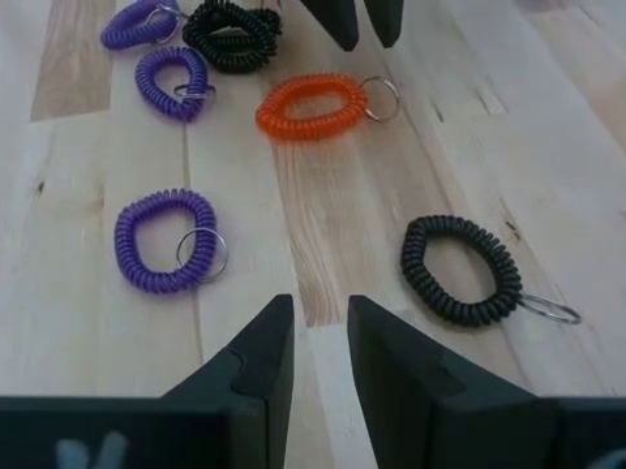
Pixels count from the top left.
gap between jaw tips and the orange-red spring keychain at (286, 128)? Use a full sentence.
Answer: Distance from the claw tips to the orange-red spring keychain at (286, 128) is estimated at 13.5 cm.
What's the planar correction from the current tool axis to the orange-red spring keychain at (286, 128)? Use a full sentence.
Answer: The sideways and vertical offset from the gripper's axis to the orange-red spring keychain at (286, 128) is 0.9 cm left and 3.0 cm up.
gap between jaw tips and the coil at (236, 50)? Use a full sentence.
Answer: Distance from the claw tips to the coil at (236, 50) is estimated at 20.3 cm.
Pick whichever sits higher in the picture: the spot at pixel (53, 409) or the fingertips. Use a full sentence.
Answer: The fingertips are higher in the picture.
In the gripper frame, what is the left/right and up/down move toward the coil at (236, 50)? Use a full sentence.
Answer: The alignment correction needed for the coil at (236, 50) in the gripper frame is 3.9 cm left and 7.1 cm up.
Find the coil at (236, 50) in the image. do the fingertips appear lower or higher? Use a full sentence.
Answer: In the image, the fingertips appear lower than the coil at (236, 50).
